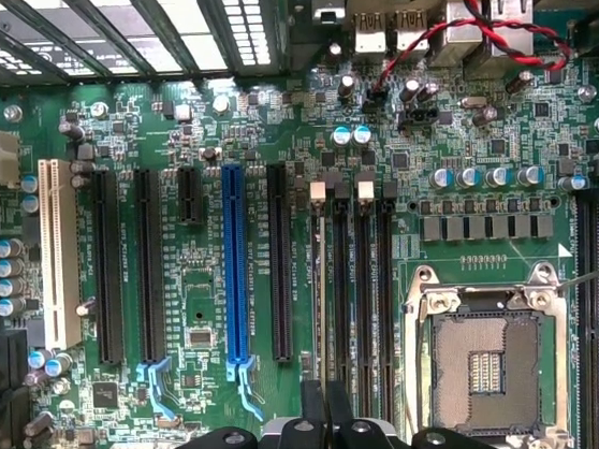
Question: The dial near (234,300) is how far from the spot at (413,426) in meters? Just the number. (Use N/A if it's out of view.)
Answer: N/A

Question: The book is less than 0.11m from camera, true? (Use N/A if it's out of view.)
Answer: N/A

Question: Where in the image can you see the open CPU socket? (Use N/A if it's out of view.)
Answer: (484,371)

Question: distance from the ram near (319,286) to the spot at (391,409) in meters? Just the number. (Use N/A if it's out of view.)
Answer: 0.068

